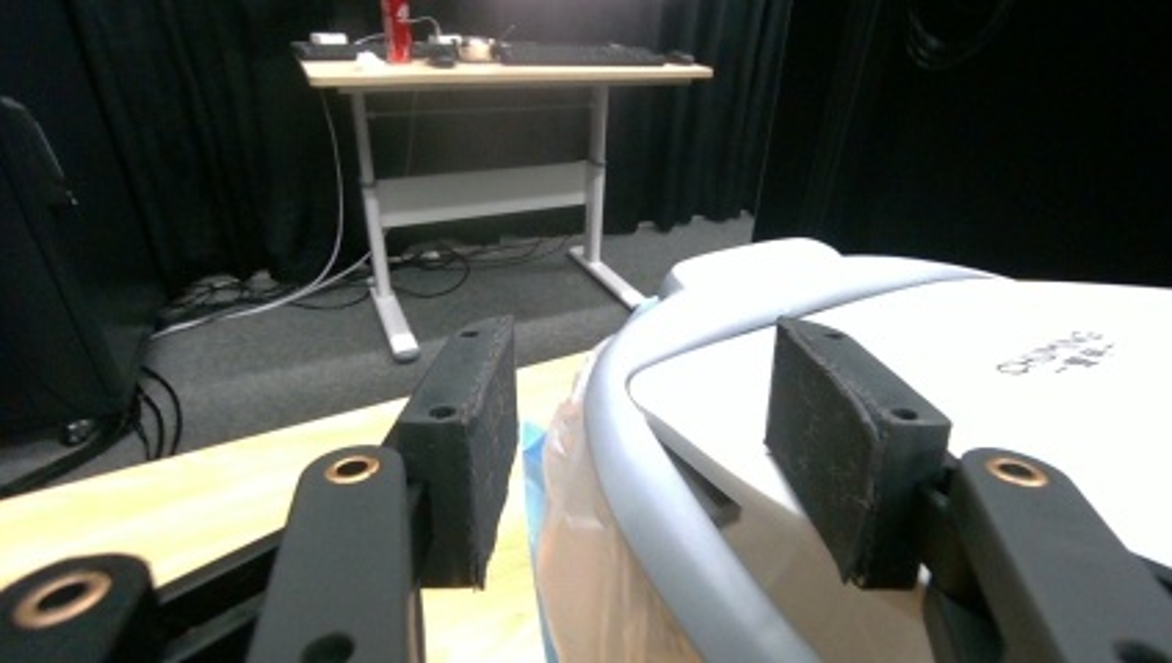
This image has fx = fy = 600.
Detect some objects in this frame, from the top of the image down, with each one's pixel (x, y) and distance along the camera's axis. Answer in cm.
1. black keyboard: [526, 53]; 156.5 cm
2. white standing desk: [349, 78]; 122.5 cm
3. black curtain: [1007, 136]; 119.5 cm
4. black curtain: [222, 139]; 170.4 cm
5. black curtain: [675, 156]; 237.1 cm
6. black cabinet: [81, 291]; 119.2 cm

